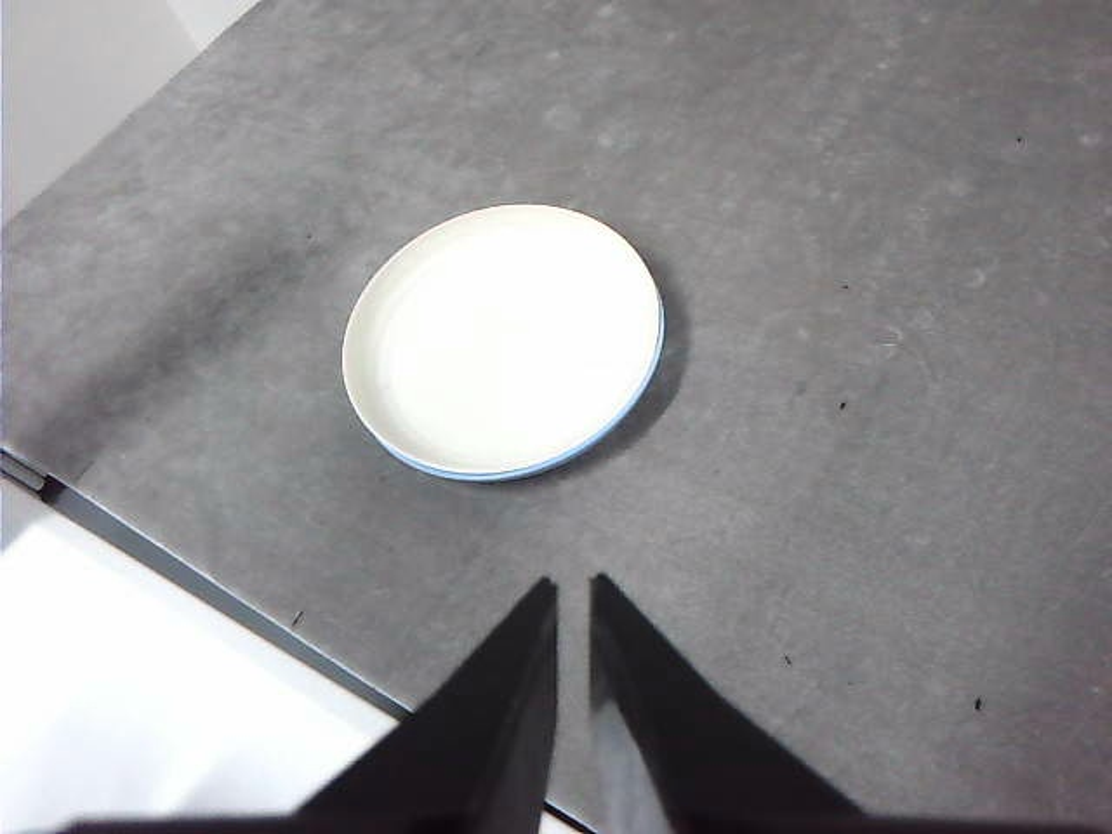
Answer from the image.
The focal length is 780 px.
Could you tell me the width of the white plate?
[a] 200 mm
[b] 1141 mm
[c] 639 mm
[d] 358 mm
a
Could you estimate how far the white plate is from the camera?
[a] 1059 mm
[b] 511 mm
b
